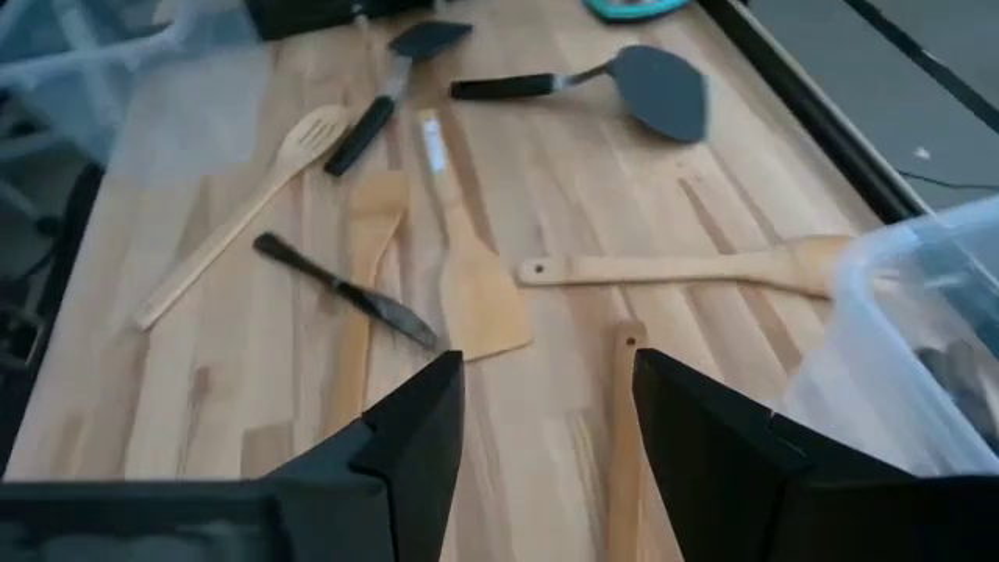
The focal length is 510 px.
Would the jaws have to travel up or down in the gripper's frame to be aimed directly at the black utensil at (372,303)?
down
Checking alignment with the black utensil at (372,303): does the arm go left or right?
left
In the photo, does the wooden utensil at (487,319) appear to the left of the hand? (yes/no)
yes
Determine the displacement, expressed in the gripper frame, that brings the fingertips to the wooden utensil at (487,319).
left 2.8 centimeters, then down 11.7 centimeters, then forward 27.7 centimeters
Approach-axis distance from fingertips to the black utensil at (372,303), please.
about 29.4 centimeters
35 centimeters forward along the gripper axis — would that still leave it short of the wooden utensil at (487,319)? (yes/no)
no
